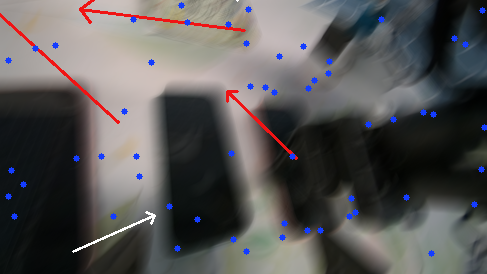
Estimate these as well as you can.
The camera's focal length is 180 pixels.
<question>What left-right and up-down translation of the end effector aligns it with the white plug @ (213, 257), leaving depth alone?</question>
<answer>left: 1.4cm, then down: 7.0cm</answer>
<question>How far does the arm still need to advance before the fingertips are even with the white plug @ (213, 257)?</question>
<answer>2.3cm</answer>
